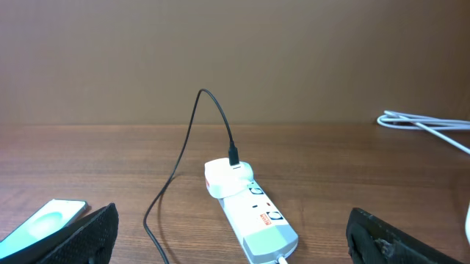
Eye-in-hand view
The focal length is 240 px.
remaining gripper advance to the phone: 19.9 cm
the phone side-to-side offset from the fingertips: left 25.9 cm
